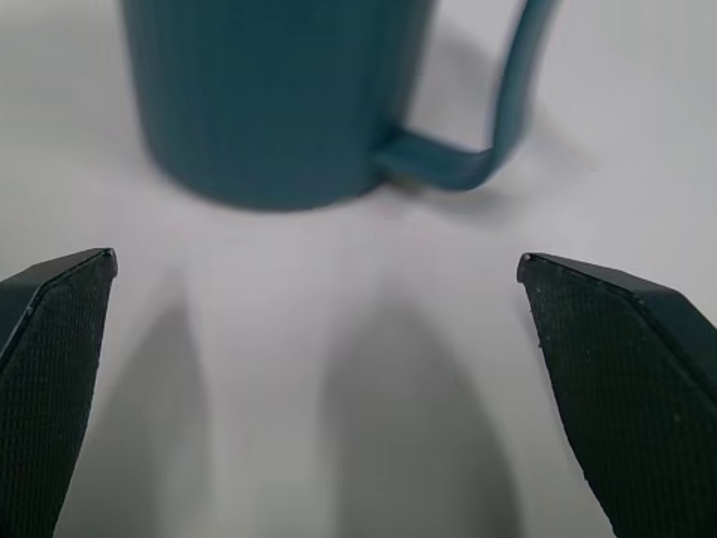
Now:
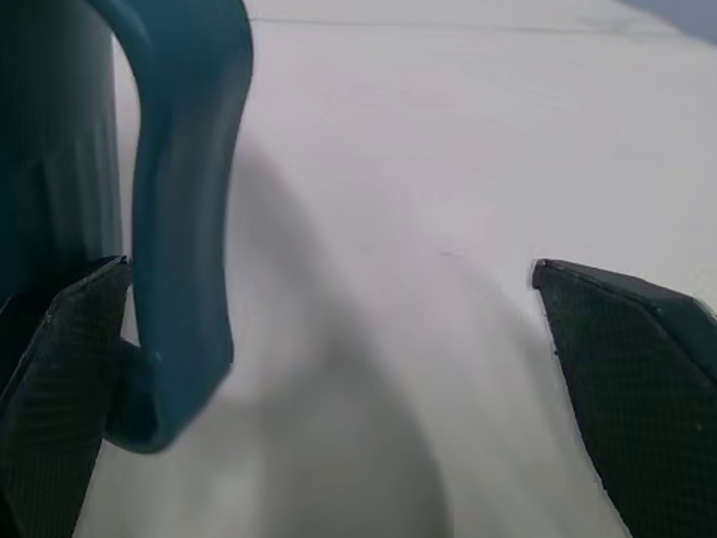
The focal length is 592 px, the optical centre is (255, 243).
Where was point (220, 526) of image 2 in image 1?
[472, 260]
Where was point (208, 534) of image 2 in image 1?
[464, 262]
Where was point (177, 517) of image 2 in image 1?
[440, 252]
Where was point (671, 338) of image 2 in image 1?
on the gripper
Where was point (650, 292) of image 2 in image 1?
on the gripper
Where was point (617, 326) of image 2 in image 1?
on the gripper
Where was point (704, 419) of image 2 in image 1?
on the gripper
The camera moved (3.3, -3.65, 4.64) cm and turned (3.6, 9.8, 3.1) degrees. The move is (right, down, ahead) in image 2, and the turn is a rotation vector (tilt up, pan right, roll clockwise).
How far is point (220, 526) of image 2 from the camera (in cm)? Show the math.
Same point in image 1: (472, 260)
Lens distortion: small
With the camera's turn undone = (472, 260) rotated by (-3.6, -9.8, -3.1) degrees = (365, 287)
Disparity in y = 287 - 526 = -239 px
Pixels from centre = 287 - 243 = 44 px
Depth = (focal length * move down - pixels from centre * move ahead) / disparity = (592 * (-3.65) - 44 * 4.64) / (-239) = (-2160.8 - 204.16) / (-239) = -2364.96 / (-239) = 9.9 cm
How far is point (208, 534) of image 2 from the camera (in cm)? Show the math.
Same point in image 1: (464, 262)
Lens distortion: small
With the camera's turn undone = (464, 262) rotated by (-3.6, -9.8, -3.1) degrees = (358, 290)
Disparity in y = 290 - 534 = -244 px
Pixels from centre = 290 - 243 = 47 px
Depth = (focal length * move down - pixels from centre * move ahead) / disparity = (592 * (-3.65) - 47 * 4.64) / (-244) = (-2160.8 - 218.08) / (-244) = -2378.88 / (-244) = 9.7 cm
